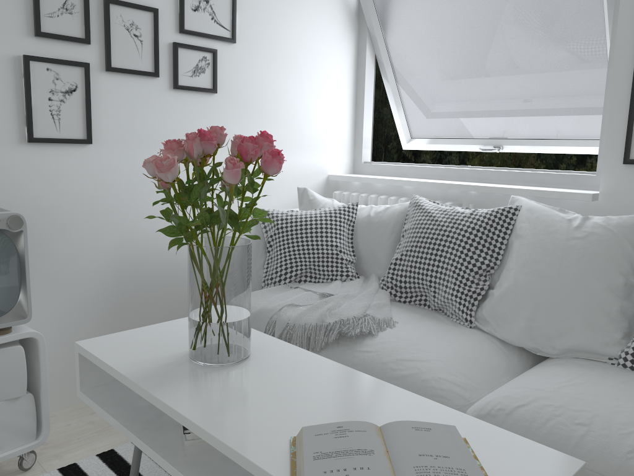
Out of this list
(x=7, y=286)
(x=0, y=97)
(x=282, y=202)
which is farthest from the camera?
(x=282, y=202)

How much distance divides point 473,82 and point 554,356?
1.65 meters

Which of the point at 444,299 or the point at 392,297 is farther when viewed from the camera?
the point at 392,297

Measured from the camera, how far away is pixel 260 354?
4.85 ft

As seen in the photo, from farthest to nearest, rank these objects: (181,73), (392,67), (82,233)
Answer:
(392,67), (181,73), (82,233)

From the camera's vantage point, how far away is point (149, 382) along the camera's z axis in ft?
4.21

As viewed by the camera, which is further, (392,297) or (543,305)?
(392,297)

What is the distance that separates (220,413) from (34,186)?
135 centimetres

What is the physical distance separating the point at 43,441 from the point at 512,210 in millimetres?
1829

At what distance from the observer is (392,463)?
36.6 inches

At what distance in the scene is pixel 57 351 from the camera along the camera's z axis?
2176 mm

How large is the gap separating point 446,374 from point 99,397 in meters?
0.98

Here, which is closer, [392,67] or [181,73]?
[181,73]

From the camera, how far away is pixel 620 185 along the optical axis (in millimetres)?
2120

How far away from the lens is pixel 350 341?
1845 mm

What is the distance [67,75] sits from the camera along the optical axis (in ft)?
6.75

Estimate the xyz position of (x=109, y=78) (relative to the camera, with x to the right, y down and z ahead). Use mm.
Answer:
(-821, -632, 2178)

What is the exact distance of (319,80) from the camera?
9.77ft

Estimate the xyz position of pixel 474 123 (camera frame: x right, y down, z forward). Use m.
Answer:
(0.87, -0.63, 3.05)

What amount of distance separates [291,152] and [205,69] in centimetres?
65

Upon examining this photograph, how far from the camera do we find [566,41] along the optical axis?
2.47 metres

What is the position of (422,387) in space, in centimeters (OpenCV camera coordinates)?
(30, 43, 159)

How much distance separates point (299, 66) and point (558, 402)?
2.09 meters
